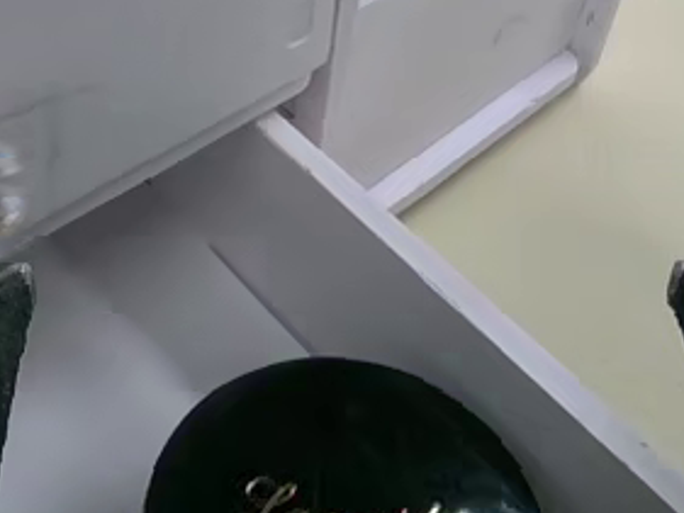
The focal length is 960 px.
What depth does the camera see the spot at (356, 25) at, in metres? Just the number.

0.171

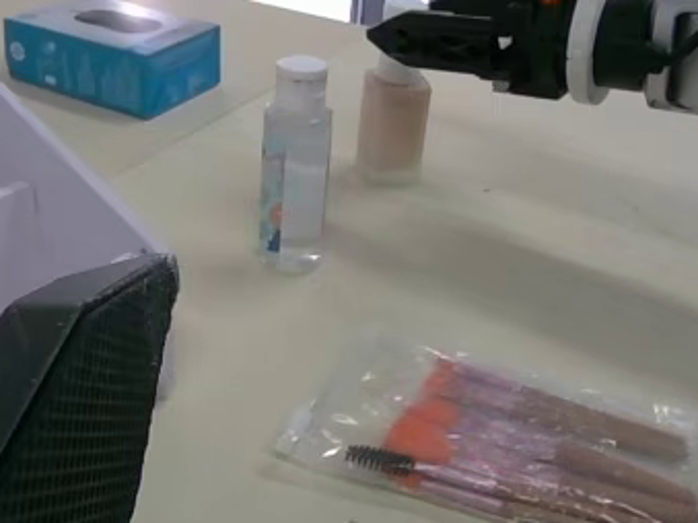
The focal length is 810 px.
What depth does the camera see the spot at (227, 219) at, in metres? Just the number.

0.429

